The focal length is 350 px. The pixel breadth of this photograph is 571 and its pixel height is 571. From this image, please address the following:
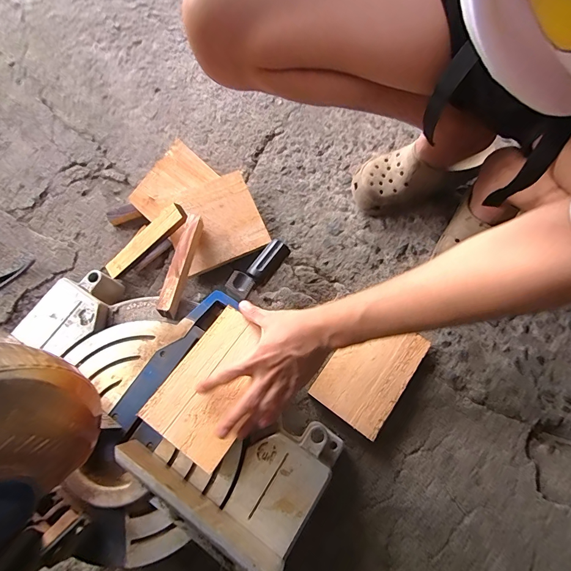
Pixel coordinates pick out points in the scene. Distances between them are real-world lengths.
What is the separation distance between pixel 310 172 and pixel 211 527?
58.0 cm

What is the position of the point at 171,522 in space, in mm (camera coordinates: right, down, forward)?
(-134, 279, 411)

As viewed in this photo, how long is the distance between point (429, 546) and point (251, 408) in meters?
0.317

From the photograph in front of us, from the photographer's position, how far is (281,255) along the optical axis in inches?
21.55

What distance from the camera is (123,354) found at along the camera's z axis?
0.486m

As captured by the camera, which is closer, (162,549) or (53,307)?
(162,549)

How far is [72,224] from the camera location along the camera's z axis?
2.169ft

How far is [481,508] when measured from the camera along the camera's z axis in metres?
0.479

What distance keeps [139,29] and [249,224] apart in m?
0.640

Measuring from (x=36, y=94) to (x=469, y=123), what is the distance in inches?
35.28

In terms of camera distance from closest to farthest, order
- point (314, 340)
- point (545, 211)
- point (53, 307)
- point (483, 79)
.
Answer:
point (545, 211) → point (314, 340) → point (483, 79) → point (53, 307)

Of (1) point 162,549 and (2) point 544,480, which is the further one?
(2) point 544,480

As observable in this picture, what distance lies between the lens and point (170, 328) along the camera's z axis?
48.9cm

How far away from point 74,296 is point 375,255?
1.588 ft

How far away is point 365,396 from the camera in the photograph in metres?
0.515

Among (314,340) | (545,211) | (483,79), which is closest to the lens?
(545,211)

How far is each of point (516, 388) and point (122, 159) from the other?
2.699 feet

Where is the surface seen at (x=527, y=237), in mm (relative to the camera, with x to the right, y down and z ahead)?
(188, -37, 271)

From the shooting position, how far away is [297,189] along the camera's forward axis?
0.665 m

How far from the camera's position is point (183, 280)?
525 mm

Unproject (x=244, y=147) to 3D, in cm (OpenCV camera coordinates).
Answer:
(-8.2, -28.0, 70.6)

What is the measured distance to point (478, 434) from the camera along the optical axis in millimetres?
511
